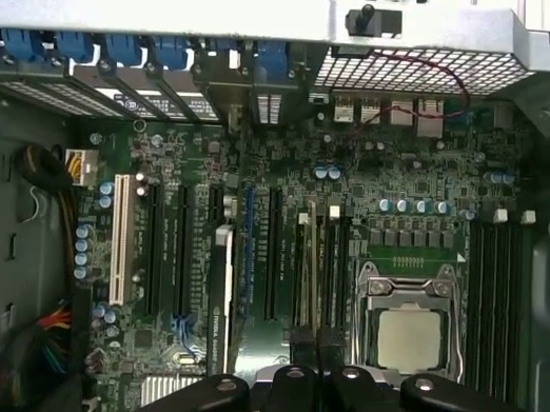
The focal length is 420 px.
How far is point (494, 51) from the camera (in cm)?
14.6
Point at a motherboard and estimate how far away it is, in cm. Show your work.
Position in the image: (347, 216)
Endpoints: (76, 275), (469, 241)
Apparent size = √((469 − 76)² + (275 − 241)²) = 394 px
Real size ≈ 27.2 cm
Distance = focal length × real size ÷ apparent size = 420 × 27.2 ÷ 394 = 29.0 cm
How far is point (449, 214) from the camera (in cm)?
29.7
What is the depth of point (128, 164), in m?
0.287
